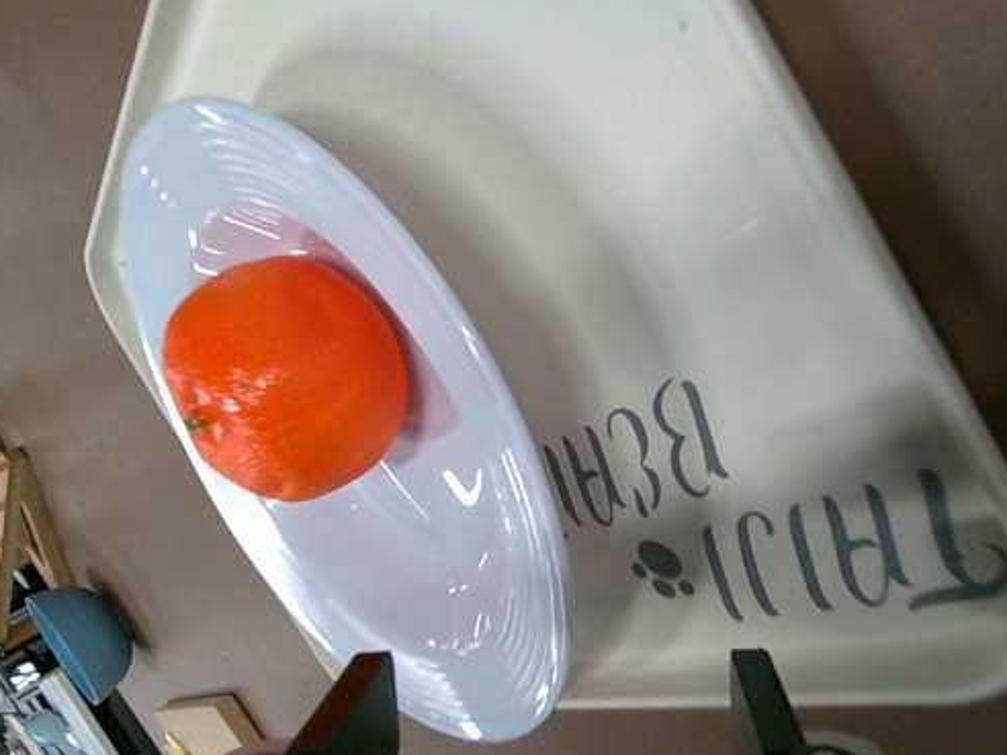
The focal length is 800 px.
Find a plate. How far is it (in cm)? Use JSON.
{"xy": [430, 561], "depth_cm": 29.7}
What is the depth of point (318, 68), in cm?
22.8
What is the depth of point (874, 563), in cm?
17.8
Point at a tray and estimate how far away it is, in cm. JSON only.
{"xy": [549, 78], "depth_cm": 17.7}
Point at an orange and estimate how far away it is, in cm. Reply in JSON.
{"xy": [285, 361], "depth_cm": 22.3}
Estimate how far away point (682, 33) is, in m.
0.152
